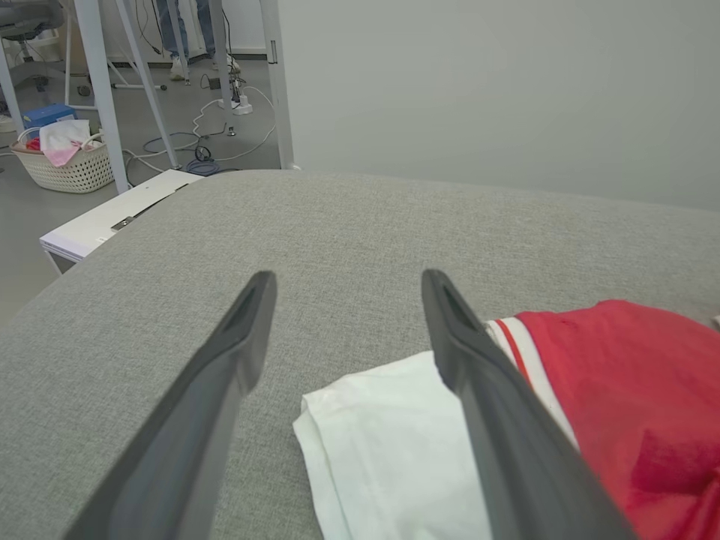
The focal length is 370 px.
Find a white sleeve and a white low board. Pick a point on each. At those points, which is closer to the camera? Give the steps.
White sleeve: at (379, 443), depth ≈ 16.7 cm
White low board: at (108, 218), depth ≈ 73.1 cm
Compare the depths: 16.7 < 73.1
Closer to the camera: white sleeve
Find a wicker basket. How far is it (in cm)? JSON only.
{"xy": [76, 176], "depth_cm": 114.4}
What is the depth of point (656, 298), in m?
0.227
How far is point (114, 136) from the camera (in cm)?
97.7
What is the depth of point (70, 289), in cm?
28.7
